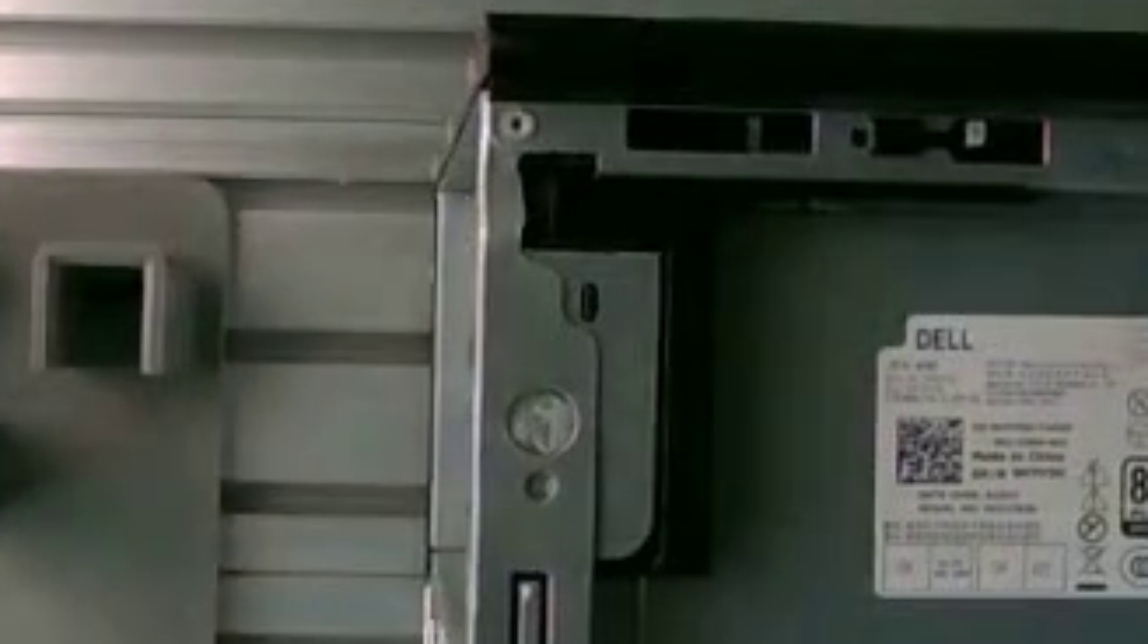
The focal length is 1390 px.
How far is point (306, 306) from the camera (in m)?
0.365
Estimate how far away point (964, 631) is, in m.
0.208
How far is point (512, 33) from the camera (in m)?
0.191
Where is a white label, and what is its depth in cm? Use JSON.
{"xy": [1058, 453], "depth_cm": 20.8}
